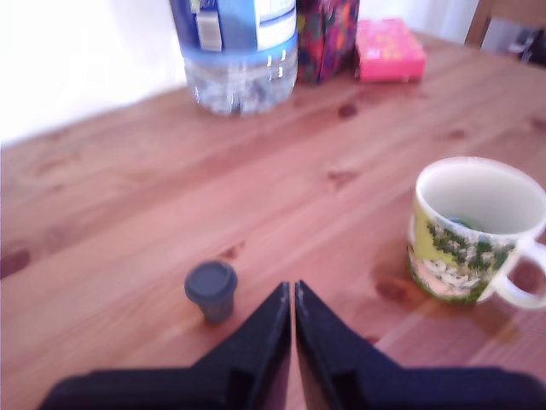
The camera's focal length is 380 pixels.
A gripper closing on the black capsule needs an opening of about 3.3 cm.
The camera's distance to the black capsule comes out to 25.7 cm.
